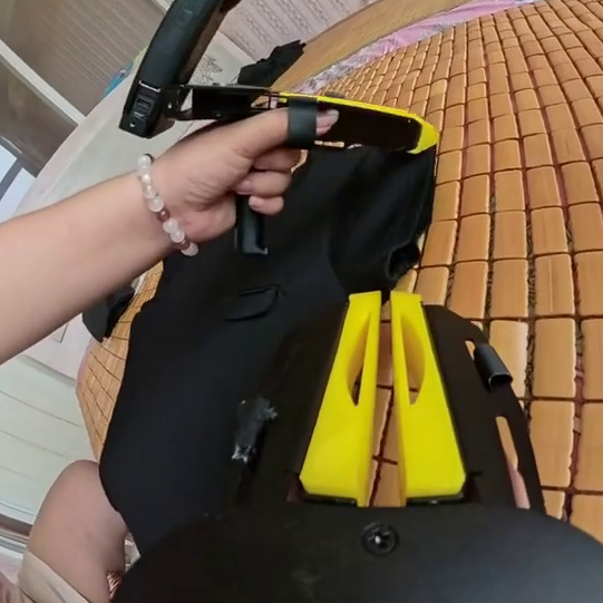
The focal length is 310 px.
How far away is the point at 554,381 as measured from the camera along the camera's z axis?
11.7 centimetres

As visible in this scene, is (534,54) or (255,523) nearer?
(255,523)

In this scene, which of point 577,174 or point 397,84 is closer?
point 577,174

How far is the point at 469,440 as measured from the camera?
0.059m

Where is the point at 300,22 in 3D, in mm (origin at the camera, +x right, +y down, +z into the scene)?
(-120, -1642, 1446)

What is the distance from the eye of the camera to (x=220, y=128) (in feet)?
0.609

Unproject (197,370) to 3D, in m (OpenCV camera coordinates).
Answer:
(-0.127, 0.081, 0.371)

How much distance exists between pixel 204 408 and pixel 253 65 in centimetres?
179.9

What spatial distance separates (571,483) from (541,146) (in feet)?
0.790

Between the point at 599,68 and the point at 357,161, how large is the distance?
0.959ft

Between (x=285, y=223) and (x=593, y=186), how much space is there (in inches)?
12.89

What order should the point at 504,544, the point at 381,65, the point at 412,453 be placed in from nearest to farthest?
the point at 504,544
the point at 412,453
the point at 381,65

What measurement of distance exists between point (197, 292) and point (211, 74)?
5.923ft

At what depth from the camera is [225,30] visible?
1.623 metres

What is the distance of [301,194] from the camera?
396 mm

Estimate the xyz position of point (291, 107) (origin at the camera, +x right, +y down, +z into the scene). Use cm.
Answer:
(-1.2, -11.9, 17.5)

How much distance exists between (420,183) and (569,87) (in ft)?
0.627

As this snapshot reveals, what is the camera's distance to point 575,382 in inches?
4.28

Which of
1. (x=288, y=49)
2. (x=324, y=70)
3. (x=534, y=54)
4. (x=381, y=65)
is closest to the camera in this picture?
(x=534, y=54)

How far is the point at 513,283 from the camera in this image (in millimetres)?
156

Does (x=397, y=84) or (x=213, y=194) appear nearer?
(x=213, y=194)

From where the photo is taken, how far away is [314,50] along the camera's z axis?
114.8 centimetres

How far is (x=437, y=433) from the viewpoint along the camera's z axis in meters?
0.063
